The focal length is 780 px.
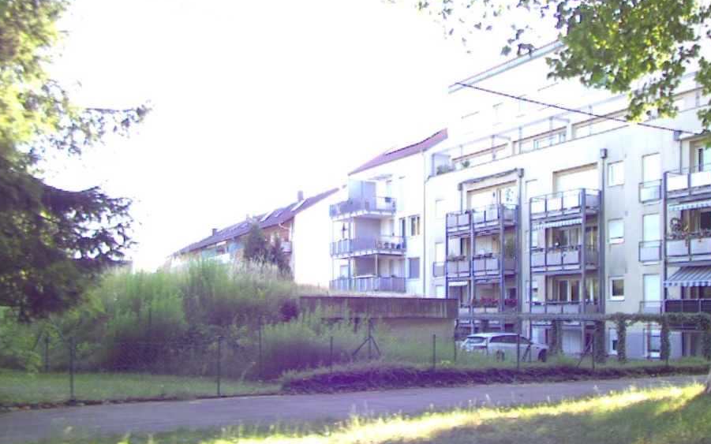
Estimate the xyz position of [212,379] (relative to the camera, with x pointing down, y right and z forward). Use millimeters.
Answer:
(3306, -3108, 16655)

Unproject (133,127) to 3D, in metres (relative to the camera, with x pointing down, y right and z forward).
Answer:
(-1.80, -4.44, 15.74)

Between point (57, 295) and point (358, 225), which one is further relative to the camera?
point (358, 225)

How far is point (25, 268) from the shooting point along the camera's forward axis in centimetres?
1291

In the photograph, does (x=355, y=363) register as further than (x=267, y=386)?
Yes

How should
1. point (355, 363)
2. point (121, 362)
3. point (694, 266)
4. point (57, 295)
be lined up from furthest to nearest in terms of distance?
point (694, 266)
point (121, 362)
point (355, 363)
point (57, 295)

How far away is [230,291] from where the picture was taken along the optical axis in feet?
68.3

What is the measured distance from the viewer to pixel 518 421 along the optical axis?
919 centimetres

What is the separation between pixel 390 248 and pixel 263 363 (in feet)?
122

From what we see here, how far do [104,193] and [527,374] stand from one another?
406 inches

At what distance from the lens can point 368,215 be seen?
5818cm

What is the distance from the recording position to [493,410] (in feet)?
32.7

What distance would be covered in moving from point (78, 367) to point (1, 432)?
1038 centimetres

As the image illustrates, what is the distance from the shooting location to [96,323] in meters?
20.4

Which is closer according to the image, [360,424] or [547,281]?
[360,424]

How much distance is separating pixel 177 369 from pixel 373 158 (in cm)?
4224

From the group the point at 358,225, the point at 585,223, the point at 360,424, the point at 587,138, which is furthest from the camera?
the point at 358,225

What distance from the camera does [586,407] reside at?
403 inches

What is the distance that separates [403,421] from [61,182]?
25.0 feet

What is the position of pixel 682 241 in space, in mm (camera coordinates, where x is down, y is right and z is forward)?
(888, 14709, 35184)

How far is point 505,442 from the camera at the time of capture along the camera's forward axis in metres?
7.58

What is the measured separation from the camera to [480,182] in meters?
48.5

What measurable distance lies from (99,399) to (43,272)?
2.27 m
